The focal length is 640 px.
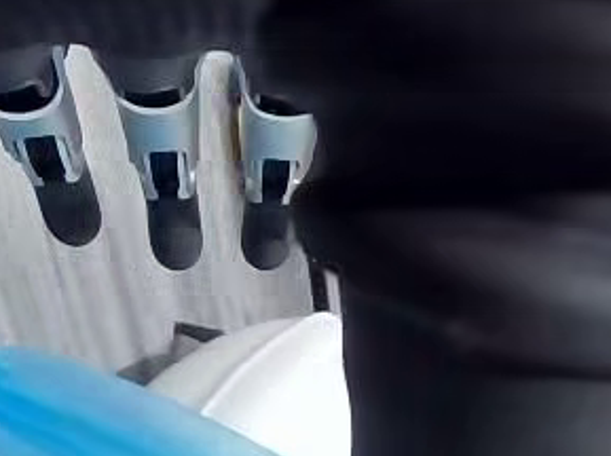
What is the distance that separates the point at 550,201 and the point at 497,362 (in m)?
0.014

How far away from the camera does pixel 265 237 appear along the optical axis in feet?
0.524

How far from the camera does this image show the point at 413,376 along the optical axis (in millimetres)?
60

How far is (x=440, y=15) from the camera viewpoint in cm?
5.2

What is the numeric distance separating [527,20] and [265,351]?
0.759 metres

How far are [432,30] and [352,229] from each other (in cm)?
1.9

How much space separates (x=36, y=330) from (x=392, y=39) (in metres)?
0.858

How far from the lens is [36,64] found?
10.6cm

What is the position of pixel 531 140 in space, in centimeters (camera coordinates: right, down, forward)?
(1.8, -0.7, 5.2)

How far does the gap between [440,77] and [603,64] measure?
0.038 ft

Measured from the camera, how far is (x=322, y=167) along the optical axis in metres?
0.069

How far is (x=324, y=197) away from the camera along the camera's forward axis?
0.218 ft

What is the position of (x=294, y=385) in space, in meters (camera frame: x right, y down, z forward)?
(-0.013, 0.184, 0.725)

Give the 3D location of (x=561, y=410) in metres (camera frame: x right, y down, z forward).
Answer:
(0.023, 0.016, 0.056)

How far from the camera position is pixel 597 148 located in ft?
0.168

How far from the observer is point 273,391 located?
70.7 cm

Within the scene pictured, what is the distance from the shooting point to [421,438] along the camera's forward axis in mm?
61
